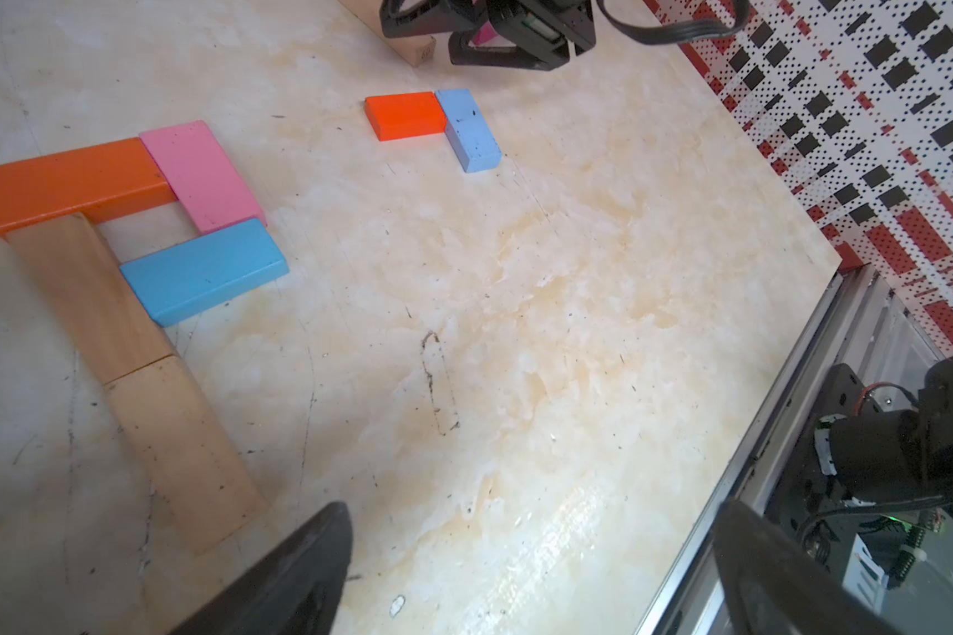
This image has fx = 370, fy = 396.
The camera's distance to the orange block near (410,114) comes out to 26 cm.
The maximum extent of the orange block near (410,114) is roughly 5 cm.
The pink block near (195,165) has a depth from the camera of 19 cm.
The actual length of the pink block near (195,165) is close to 6 cm.
